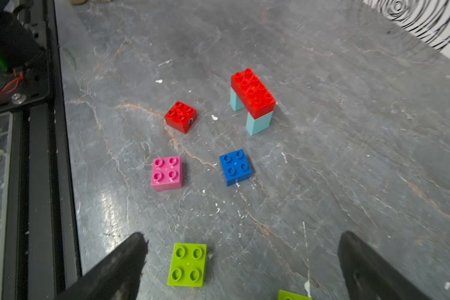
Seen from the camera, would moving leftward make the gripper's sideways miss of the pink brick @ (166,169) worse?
No
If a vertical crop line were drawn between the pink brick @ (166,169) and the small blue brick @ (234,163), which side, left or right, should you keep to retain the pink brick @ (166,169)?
Left
